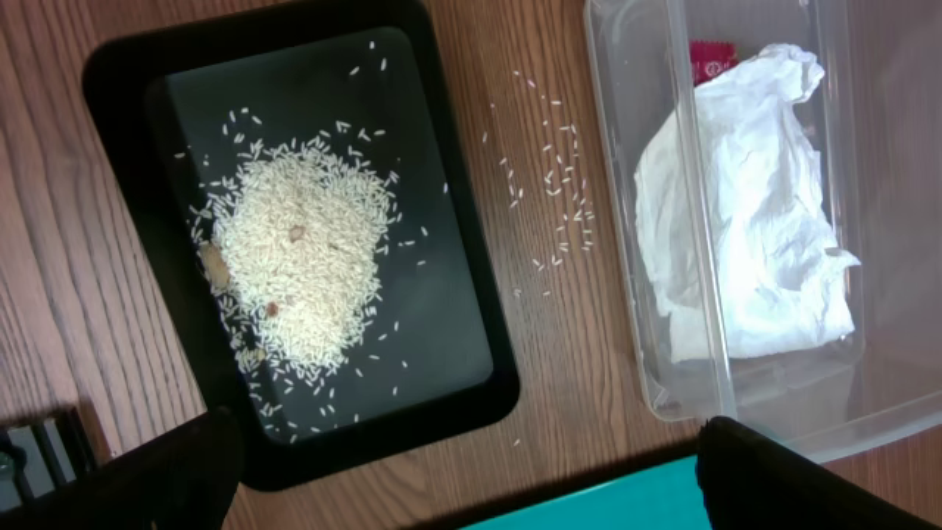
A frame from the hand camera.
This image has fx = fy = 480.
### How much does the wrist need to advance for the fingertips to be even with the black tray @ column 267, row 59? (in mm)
246mm

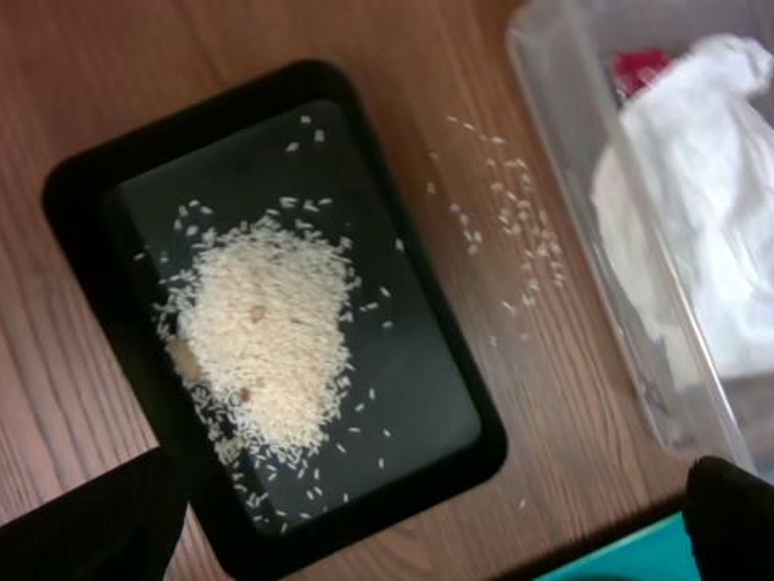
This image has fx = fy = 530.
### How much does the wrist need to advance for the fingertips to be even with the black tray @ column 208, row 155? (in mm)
264mm

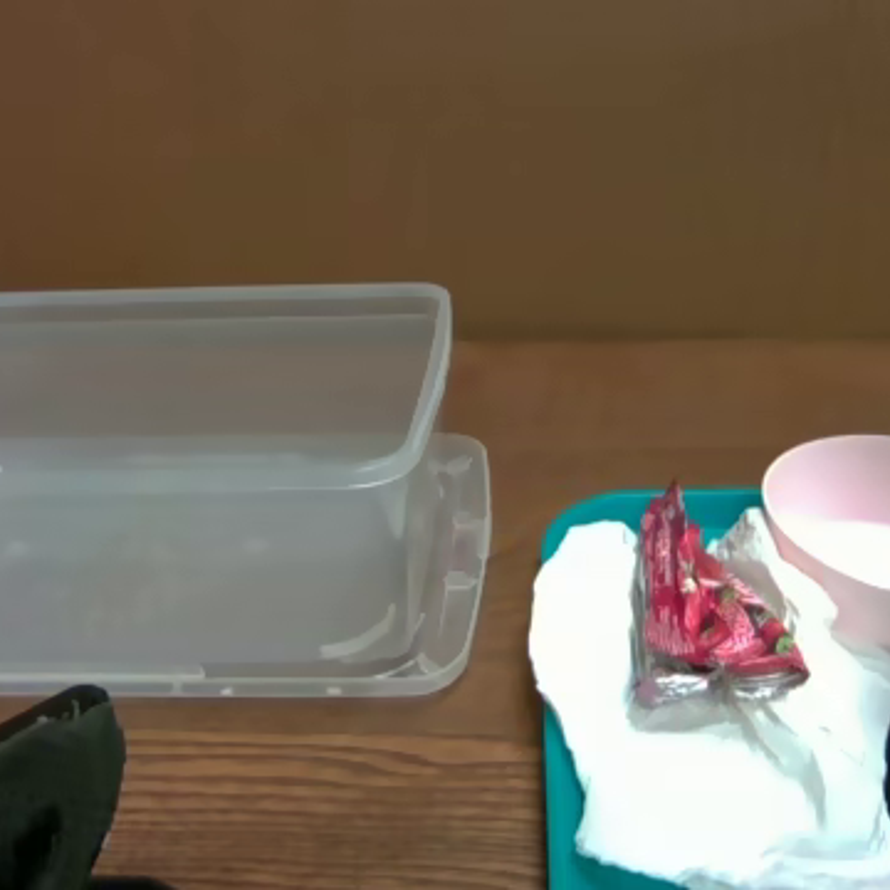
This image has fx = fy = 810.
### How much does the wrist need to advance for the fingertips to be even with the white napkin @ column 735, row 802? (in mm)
109mm

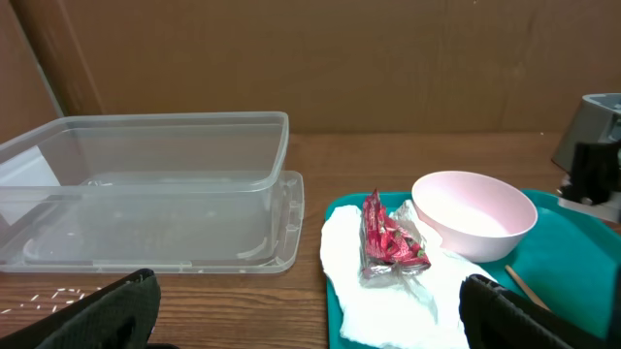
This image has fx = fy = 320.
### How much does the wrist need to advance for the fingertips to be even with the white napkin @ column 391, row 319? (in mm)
104mm

